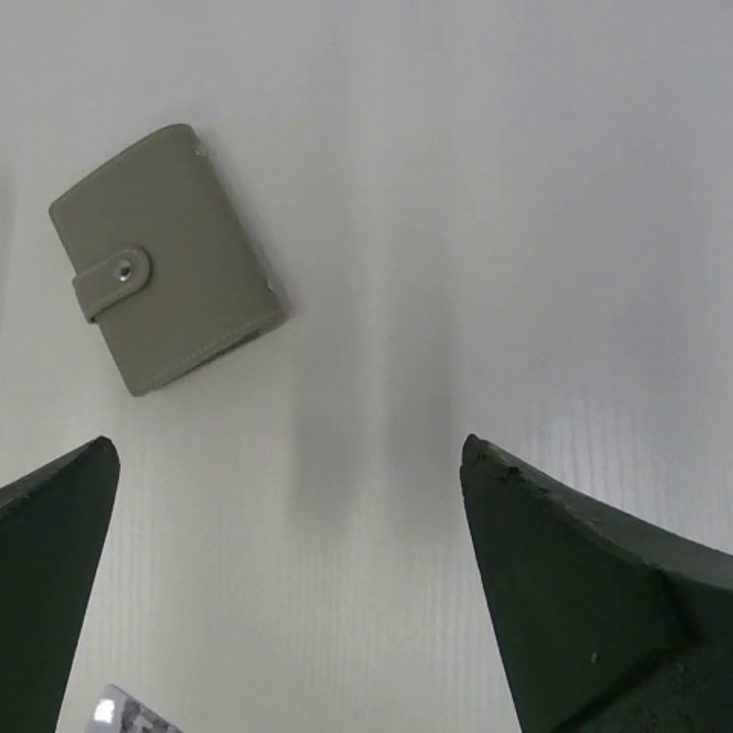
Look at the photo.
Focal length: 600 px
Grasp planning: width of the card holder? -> 0.082 metres
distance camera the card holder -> 0.262 metres
